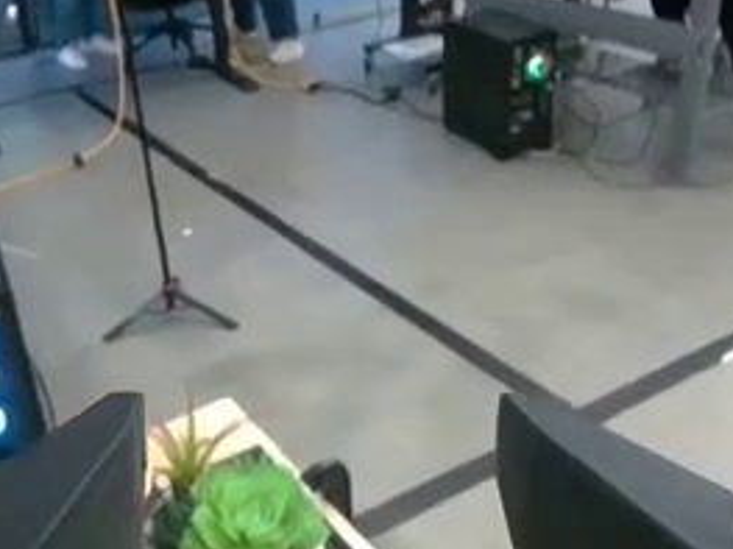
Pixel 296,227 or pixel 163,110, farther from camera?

pixel 163,110

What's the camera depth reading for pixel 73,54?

around 5.02 m

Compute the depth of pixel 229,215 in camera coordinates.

around 3.52 m

